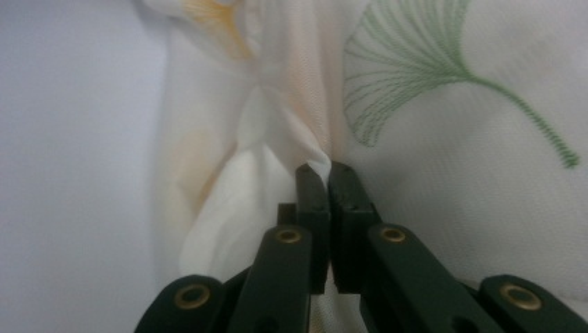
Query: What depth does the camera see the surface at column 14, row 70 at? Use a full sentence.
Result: The depth of the surface at column 14, row 70 is 6.0 inches.
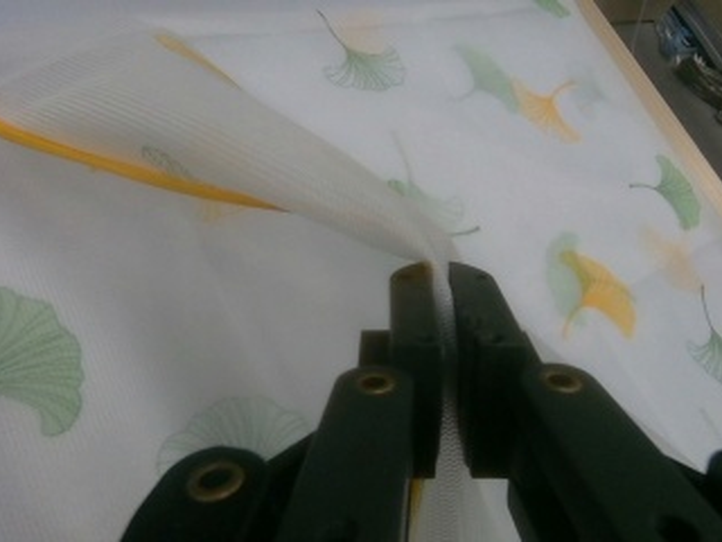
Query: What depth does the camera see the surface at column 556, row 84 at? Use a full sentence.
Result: The depth of the surface at column 556, row 84 is 12.5 inches.
